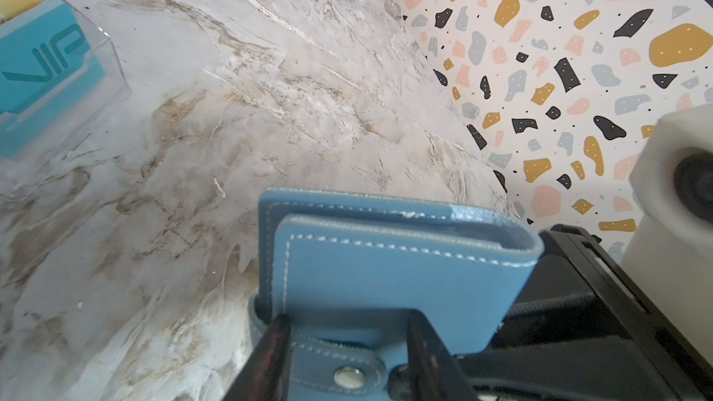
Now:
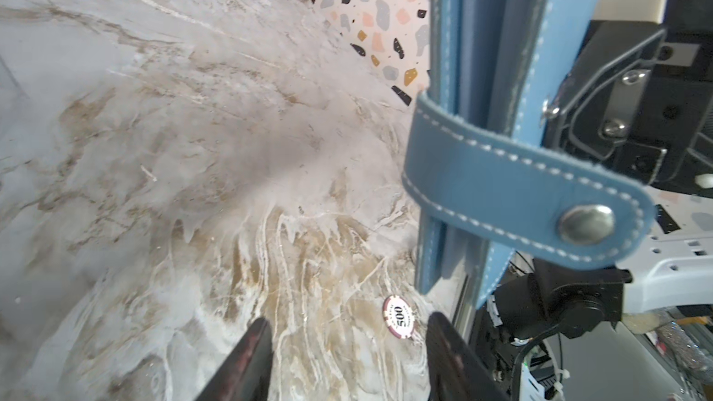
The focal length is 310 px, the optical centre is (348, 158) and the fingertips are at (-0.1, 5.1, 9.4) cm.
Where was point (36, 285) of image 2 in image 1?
[98, 292]
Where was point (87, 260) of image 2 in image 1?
[147, 273]
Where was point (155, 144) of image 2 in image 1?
[231, 156]
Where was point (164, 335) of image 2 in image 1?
[201, 374]
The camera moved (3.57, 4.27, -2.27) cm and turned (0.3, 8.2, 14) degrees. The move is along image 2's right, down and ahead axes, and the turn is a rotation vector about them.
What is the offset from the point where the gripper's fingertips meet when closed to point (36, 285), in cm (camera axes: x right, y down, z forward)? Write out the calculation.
Match in image 1: (98, 292)
Lens distortion: small
Corrected for the turn = (98, 292) rotated by (-0.3, -8.2, -14) degrees = (63, 382)
Shift in y = 382 − 285 = 97 px
Pixels from centre = 382 − 158 = 224 px
Depth = (focal length × move down − pixels from centre × move ahead) / shift = (310 × 4.27 − 224 × (-2.27)) / 97 = (1323.7 − (-508.48)) / 97 = 1832.18 / 97 = 18.9 cm
Right of the camera ≈ -19.1 cm
Down from the camera ≈ 7.2 cm
Offset = (right, down, depth) − fingertips = (-19.1, 7.2, 18.9) − (-0.1, 5.1, 9.4) = (-19.0, 2.1, 9.5) cm
Is that point where the fingertips would close? no
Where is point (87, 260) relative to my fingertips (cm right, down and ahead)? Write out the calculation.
Match in image 1: (147, 273)
Lens distortion: small
Corrected for the turn = (147, 273) rotated by (-0.3, -8.2, -14) degrees = (117, 343)
Shift in y = 343 − 260 = 83 px
Pixels from centre = 343 − 158 = 185 px
Depth = (focal length × move down − pixels from centre × move ahead) / shift = (310 × 4.27 − 185 × (-2.27)) / 83 = (1323.7 − (-419.95)) / 83 = 1743.65 / 83 = 21.0 cm
Right of the camera ≈ -17.7 cm
Down from the camera ≈ 6.4 cm
Offset = (right, down, depth) − fingertips = (-17.7, 6.4, 21.0) − (-0.1, 5.1, 9.4) = (-17.6, 1.3, 11.6) cm
Is that point where the fingertips would close? no
